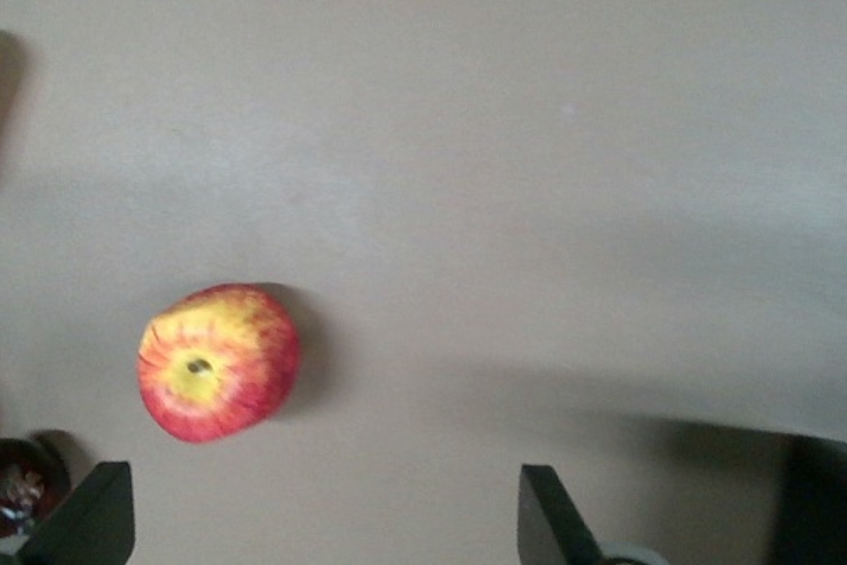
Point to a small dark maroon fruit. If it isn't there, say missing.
[4, 489]
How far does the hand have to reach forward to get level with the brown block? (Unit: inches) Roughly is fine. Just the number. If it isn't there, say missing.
missing
